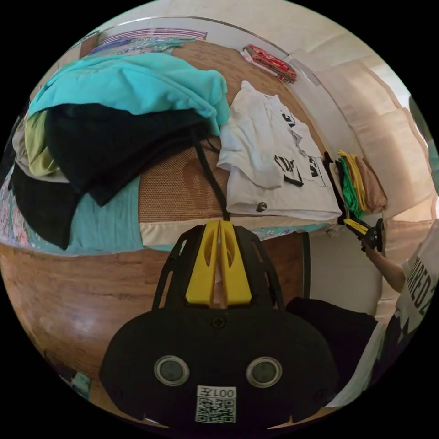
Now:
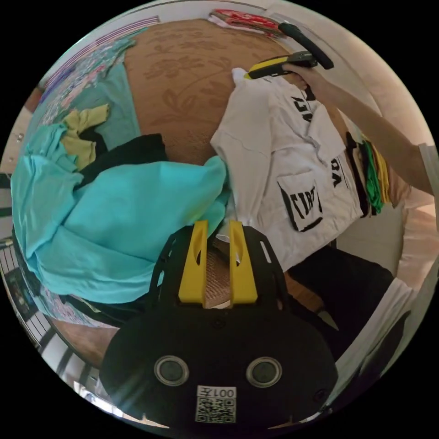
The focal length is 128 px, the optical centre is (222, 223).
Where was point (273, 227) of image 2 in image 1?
[256, 162]
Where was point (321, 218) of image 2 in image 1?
[301, 184]
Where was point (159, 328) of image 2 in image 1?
on the gripper
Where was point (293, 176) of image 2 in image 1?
[275, 144]
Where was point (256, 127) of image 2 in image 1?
[252, 112]
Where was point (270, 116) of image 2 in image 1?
[263, 112]
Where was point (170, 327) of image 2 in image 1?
on the gripper
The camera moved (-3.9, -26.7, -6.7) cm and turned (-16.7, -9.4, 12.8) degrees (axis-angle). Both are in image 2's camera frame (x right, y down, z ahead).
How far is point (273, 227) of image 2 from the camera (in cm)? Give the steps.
In image 1: (256, 162)
Lens distortion: too large to triangulate
Estimated depth ≈ 29.7 cm
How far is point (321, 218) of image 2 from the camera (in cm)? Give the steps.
In image 1: (301, 184)
Lens distortion: too large to triangulate
Estimated depth ≈ 33.3 cm
